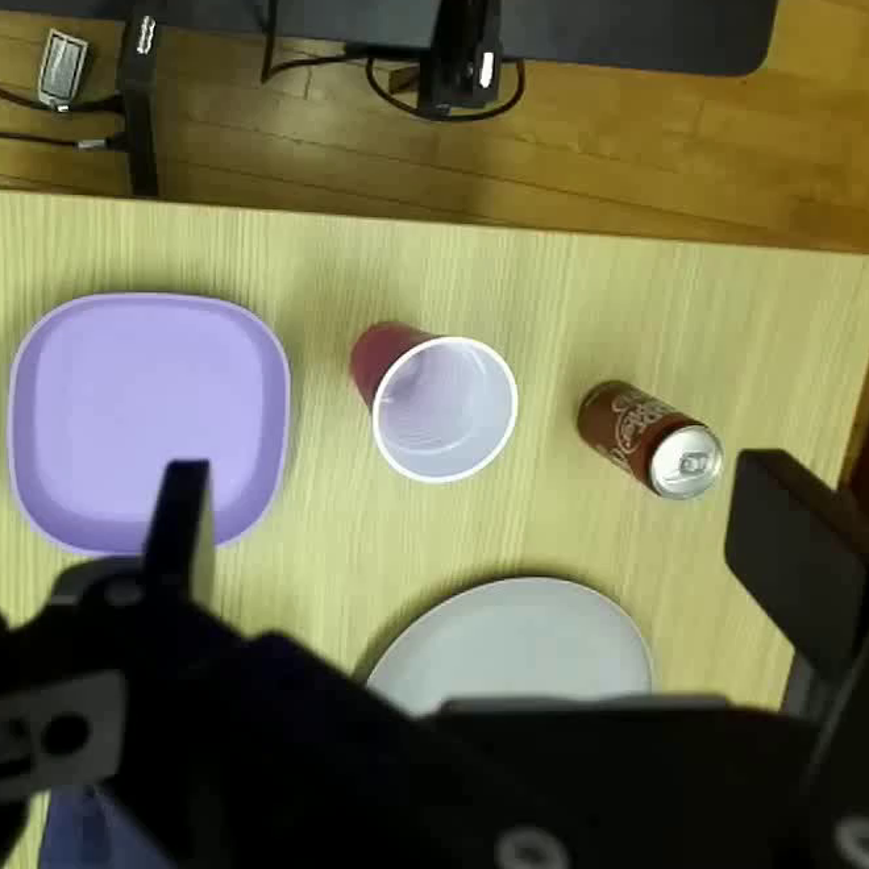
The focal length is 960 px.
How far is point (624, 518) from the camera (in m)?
0.77
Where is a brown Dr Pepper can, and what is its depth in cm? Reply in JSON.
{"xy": [633, 429], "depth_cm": 66.8}
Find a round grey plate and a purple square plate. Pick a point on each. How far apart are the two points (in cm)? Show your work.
Round grey plate: at (520, 644), depth ≈ 77.9 cm
Purple square plate: at (152, 421), depth ≈ 66.6 cm
Difference across the image ≈ 33.8 cm
Depth difference = 77.9 - 66.6 = 11.3 cm
Total distance = √(difference across the image² + depth difference²) = √(33.8² + 11.3²) = 35.6 cm
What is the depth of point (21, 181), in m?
1.32
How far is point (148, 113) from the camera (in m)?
1.27
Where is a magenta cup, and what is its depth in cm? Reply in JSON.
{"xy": [447, 408], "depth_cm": 65.0}
